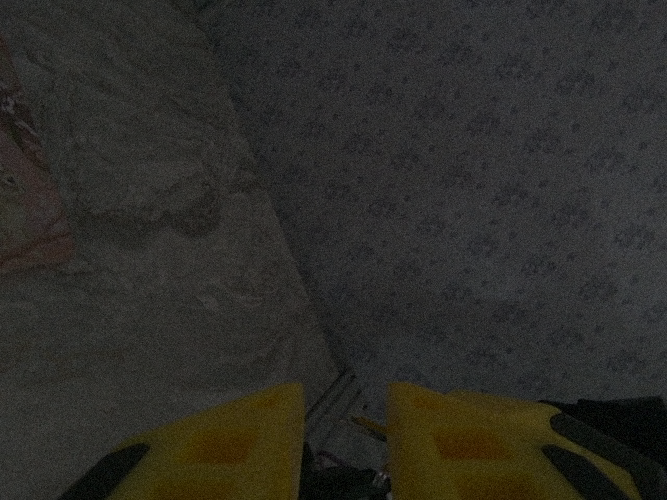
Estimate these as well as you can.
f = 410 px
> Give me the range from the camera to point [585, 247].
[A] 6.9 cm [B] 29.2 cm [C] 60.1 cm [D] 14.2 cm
C
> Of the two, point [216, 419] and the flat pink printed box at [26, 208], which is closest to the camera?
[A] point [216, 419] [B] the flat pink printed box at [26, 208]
A
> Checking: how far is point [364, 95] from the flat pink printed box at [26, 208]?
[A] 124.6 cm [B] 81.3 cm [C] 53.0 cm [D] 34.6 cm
C
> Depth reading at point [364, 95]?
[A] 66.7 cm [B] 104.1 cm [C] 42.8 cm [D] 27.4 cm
A
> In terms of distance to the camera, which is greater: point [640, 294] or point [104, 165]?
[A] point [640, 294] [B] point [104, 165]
A
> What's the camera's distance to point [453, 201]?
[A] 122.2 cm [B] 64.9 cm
B
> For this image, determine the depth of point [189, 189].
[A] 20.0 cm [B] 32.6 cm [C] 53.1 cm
C
